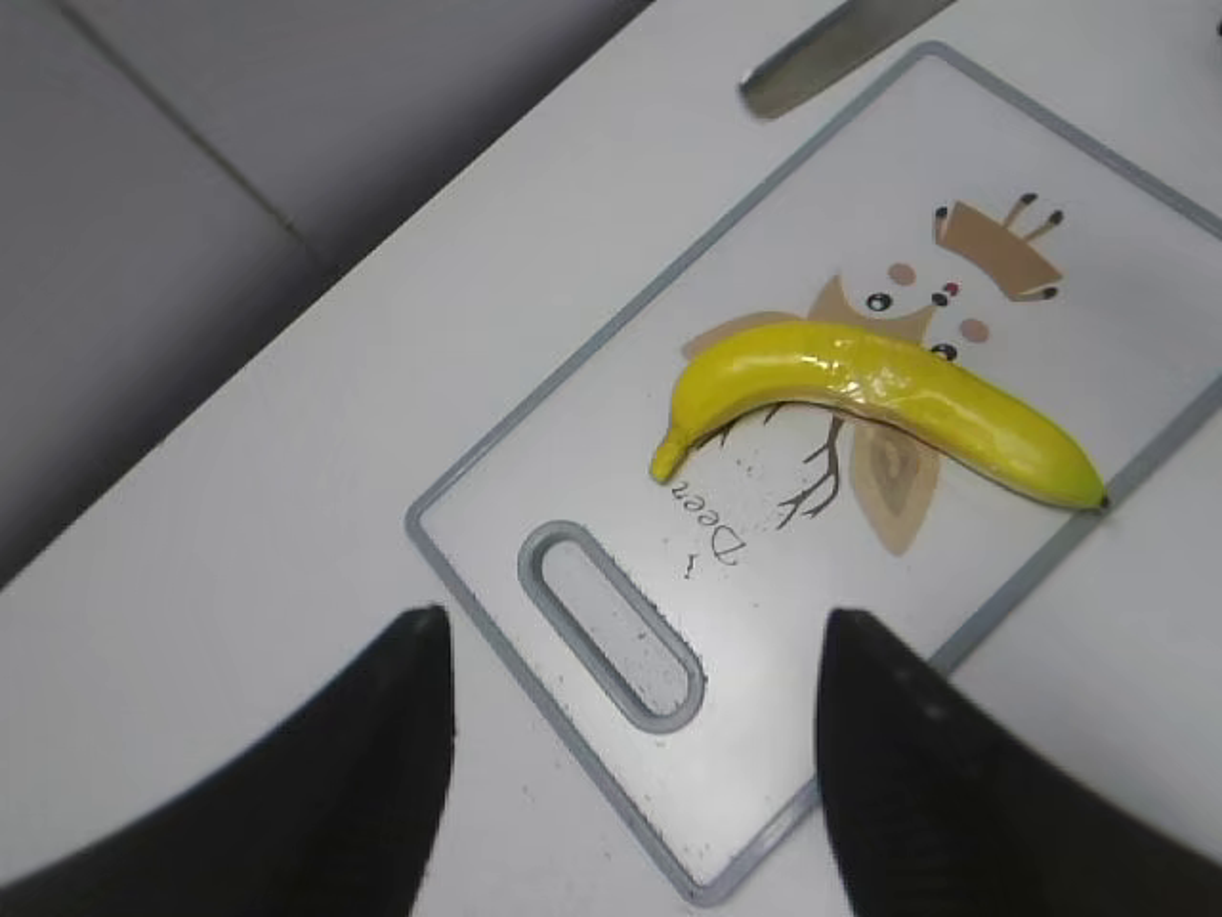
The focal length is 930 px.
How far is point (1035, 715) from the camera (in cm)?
37.5
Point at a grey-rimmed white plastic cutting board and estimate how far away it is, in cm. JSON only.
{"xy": [673, 667], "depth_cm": 42.0}
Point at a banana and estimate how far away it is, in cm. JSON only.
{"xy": [842, 367], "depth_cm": 40.2}
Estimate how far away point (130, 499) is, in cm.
54.0
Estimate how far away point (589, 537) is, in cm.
44.9
